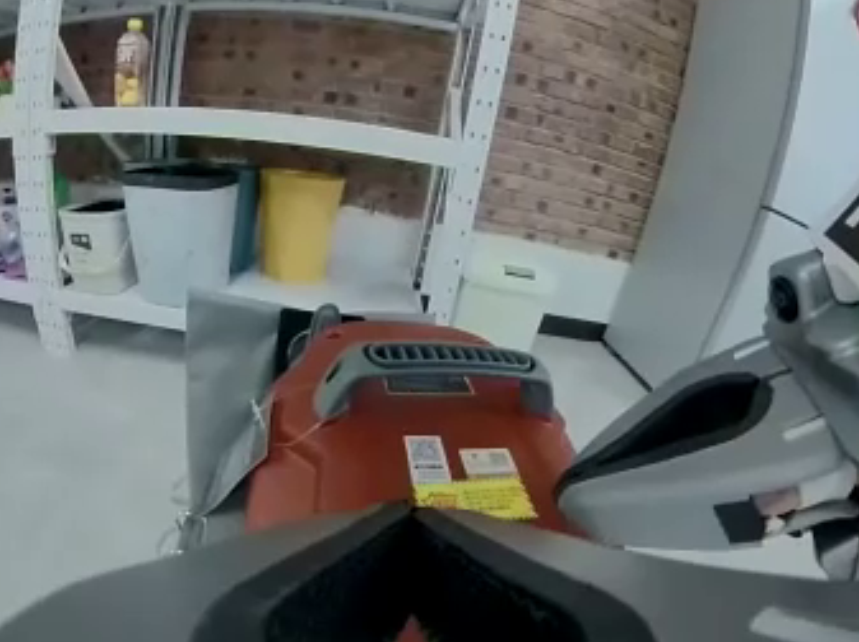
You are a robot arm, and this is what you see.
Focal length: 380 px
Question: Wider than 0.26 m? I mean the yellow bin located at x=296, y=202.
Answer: nope

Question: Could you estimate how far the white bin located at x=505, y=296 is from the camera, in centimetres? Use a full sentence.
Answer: The camera sees the white bin located at x=505, y=296 at a depth of 75 cm.

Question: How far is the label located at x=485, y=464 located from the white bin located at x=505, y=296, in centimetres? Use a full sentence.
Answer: The direct distance between the label located at x=485, y=464 and the white bin located at x=505, y=296 works out to 59 cm.

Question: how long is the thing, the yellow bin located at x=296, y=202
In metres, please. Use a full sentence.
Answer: The estimated length of the yellow bin located at x=296, y=202 is 0.29 m.

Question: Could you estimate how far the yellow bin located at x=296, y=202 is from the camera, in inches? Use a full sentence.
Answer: From the lens, the yellow bin located at x=296, y=202 is about 36 in away.

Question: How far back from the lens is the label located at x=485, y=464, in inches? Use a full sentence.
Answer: The label located at x=485, y=464 appears at a camera distance of 8 in.

